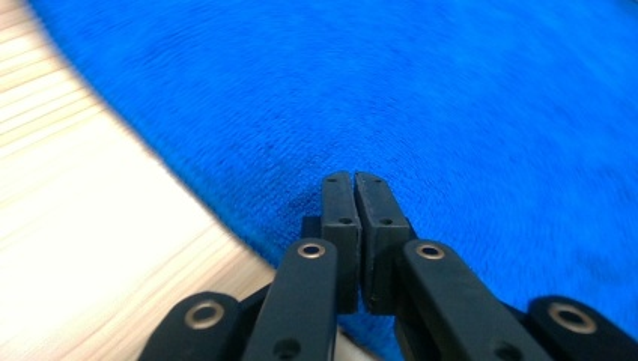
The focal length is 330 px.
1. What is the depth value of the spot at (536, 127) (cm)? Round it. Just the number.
19
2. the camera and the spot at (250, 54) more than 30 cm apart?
no
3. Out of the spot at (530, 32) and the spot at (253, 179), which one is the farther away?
spot at (530, 32)
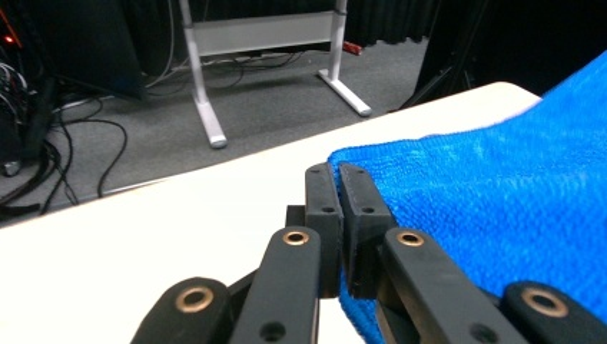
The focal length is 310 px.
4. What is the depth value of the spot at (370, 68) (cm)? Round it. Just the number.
199
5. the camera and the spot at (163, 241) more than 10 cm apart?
yes
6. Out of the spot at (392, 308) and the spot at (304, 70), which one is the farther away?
spot at (304, 70)
